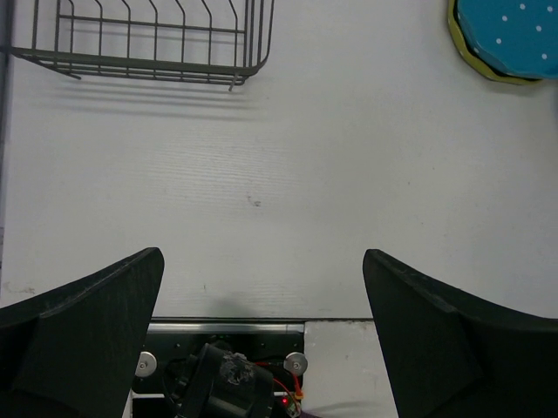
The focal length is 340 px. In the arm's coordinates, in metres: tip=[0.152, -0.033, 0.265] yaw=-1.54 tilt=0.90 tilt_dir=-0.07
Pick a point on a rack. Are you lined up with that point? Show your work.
Rack: at (190, 41)
Where the gripper would land, going straight down: (242, 231)
Error right in the picture: about -0.064 m
Error up in the picture: about 0.225 m
Picture right, in the arm's axes = (cos(yaw), sin(yaw)) = (cos(-1.54), sin(-1.54)) = (0.031, -1.000)
Picture up, in the arm's axes = (-sin(yaw), cos(yaw)) = (1.000, 0.031)
Move = error right * picture right + error up * picture up = -0.064 * (0.031, -1.000) + 0.225 * (1.000, 0.031) = (0.223, 0.071) m
Goal = tip + move = (0.152, -0.033) + (0.223, 0.071) = (0.375, 0.038) m
Length of the move = sqrt(0.223^2 + 0.071^2) = 0.234 m
Lined up (within 0.02 m)? 0.234 >= 0.02, so no
